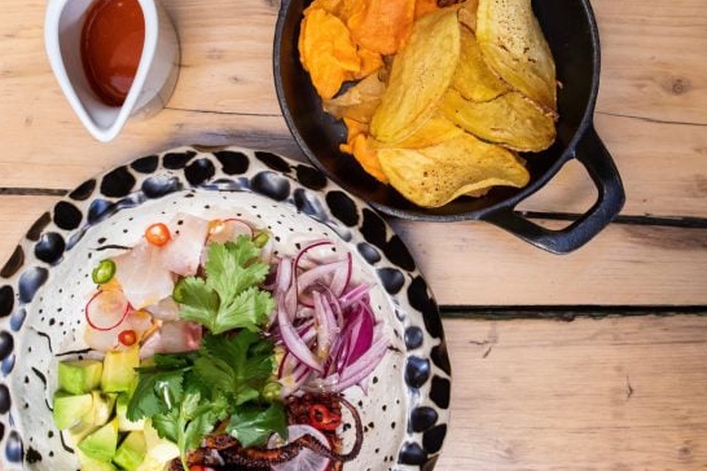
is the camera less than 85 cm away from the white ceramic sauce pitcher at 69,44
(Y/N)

Y

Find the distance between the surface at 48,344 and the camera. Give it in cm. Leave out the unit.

63

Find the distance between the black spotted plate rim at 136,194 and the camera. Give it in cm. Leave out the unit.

62

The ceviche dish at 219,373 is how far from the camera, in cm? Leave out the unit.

60

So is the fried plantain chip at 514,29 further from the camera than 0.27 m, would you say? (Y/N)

Y

